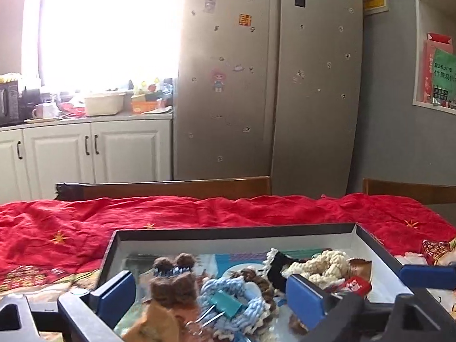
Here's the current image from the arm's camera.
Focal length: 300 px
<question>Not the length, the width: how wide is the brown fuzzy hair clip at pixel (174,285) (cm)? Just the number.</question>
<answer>4.3</answer>
